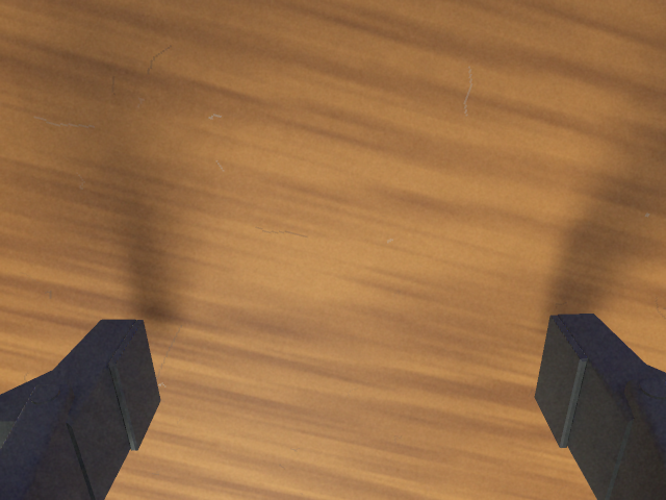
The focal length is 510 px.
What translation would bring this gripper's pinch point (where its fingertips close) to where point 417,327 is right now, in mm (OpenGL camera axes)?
(19, 6, -9)

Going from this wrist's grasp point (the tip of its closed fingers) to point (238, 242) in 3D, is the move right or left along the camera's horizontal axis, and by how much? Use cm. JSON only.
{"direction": "left", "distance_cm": 2.5}

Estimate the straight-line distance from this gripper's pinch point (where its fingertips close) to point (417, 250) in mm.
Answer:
31

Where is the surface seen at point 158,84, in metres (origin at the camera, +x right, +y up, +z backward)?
(-0.036, 0.034, -0.104)

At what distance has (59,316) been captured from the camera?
13.0 centimetres

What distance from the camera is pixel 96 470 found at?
0.096 meters

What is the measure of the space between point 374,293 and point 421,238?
0.73 inches

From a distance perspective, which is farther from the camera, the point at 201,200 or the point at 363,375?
the point at 363,375

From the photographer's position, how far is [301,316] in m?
0.128

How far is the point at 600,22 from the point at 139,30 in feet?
0.294

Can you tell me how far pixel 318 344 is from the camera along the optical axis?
0.132m

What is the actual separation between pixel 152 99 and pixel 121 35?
0.042ft

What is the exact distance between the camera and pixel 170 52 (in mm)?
101

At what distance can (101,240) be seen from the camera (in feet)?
0.393

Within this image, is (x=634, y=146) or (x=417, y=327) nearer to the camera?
(x=634, y=146)

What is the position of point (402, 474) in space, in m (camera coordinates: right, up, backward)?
(0.021, -0.067, -0.152)

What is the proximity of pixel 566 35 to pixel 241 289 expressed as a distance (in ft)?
0.293

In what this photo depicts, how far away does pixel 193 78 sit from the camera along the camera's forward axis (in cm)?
10.3

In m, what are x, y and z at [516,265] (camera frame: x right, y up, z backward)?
(0.044, -0.004, -0.120)

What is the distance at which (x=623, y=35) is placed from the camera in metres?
0.098

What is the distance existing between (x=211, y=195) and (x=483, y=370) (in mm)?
83

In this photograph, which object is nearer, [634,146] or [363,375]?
[634,146]

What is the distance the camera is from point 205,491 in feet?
0.515

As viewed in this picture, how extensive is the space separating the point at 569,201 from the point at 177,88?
0.088 m
